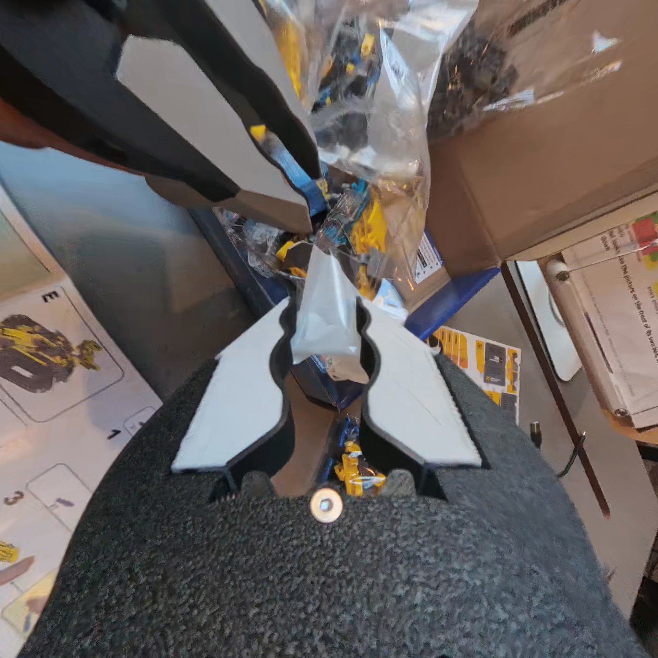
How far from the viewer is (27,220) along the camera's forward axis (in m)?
0.17

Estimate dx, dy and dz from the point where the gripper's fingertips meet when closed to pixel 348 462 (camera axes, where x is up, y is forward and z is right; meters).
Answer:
(-0.122, 0.070, 0.016)

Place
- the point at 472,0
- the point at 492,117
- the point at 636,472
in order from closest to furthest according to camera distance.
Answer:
the point at 472,0 < the point at 492,117 < the point at 636,472

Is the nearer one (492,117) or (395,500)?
(395,500)

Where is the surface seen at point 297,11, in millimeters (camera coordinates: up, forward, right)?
(188, 163, -19)

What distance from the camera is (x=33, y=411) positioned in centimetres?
15.7

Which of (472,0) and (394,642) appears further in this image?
(472,0)

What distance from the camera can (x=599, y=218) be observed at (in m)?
0.24

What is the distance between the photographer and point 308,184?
0.20m

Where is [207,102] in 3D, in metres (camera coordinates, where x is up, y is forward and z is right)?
(0.071, 0.087, -0.038)

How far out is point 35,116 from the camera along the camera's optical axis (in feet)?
0.21

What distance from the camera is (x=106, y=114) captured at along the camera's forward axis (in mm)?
65

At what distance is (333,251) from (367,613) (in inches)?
8.09

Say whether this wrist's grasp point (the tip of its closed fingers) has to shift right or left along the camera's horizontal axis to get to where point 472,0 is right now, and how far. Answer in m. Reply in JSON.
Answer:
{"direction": "right", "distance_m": 0.100}

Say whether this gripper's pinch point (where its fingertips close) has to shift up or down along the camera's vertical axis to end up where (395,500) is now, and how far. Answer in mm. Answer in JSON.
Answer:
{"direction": "down", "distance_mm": 47}

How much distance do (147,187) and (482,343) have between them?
0.38 metres

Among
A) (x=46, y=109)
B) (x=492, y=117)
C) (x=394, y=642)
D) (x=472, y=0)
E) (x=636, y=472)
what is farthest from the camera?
(x=636, y=472)

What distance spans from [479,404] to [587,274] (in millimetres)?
336

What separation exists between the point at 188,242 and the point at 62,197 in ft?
0.24

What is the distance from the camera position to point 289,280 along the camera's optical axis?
0.23 meters

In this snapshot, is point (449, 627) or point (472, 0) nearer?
point (449, 627)

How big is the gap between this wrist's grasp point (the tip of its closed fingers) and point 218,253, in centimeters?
10.8

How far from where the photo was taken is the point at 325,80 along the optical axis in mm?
241

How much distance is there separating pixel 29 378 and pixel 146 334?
0.06 m

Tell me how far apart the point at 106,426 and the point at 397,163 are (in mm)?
276

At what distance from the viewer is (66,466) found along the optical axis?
0.535 ft

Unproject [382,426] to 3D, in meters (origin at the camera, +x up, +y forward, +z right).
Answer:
(-0.025, 0.071, 0.014)
